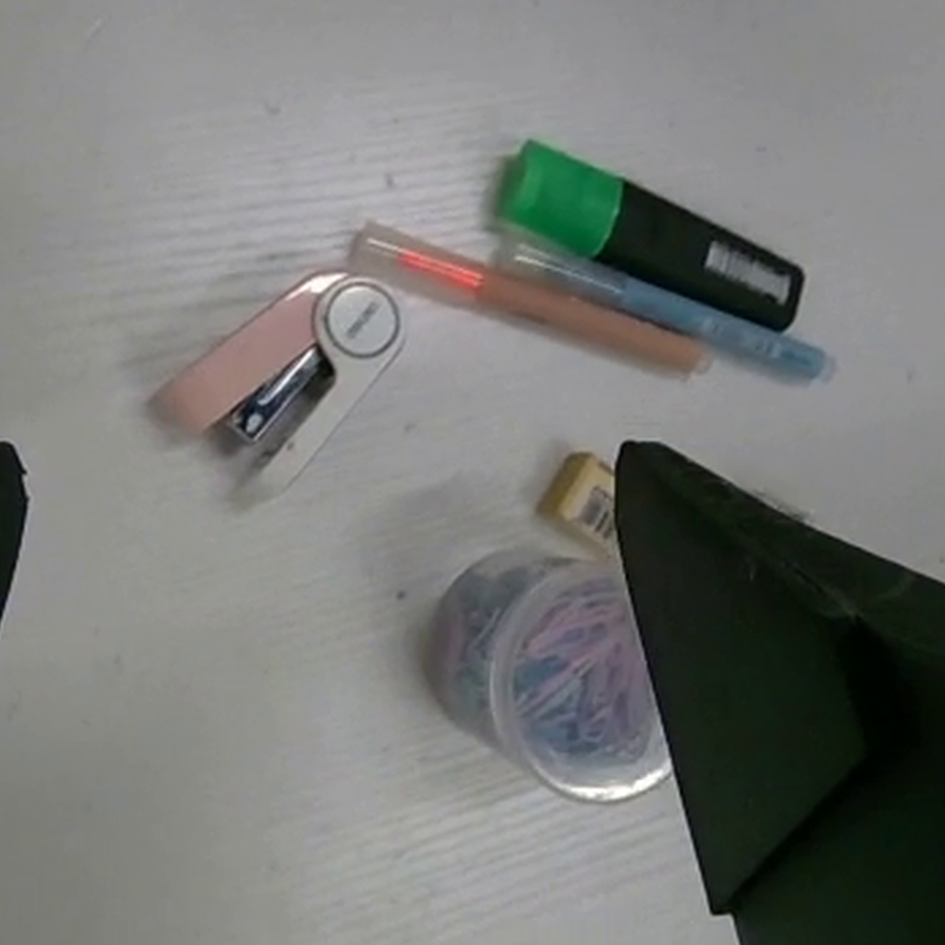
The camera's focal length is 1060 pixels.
Suppose the yellow eraser at column 578, row 488 stays put and the blue pen at column 735, row 331 is blown toward it. Would the blue pen at column 735, row 331 drift to the right in the photo?
no
Which side should I shove the blue pen at column 735, row 331 from, right or left, so it slides out of the frame across the closer side edge?
left
If this photo were flipped top-to-bottom, would the yellow eraser at column 578, row 488 be to the right or left of the pink stapler at column 282, row 366?
right
Which way do you tap the green-capped highlighter at column 648, row 234, right or left in this view, to open the gap between it and the pink stapler at column 282, row 366?
right
If the camera image were mistakenly flipped horizontally, would the green-capped highlighter at column 648, row 234 appear to the right or left of the gripper?
left
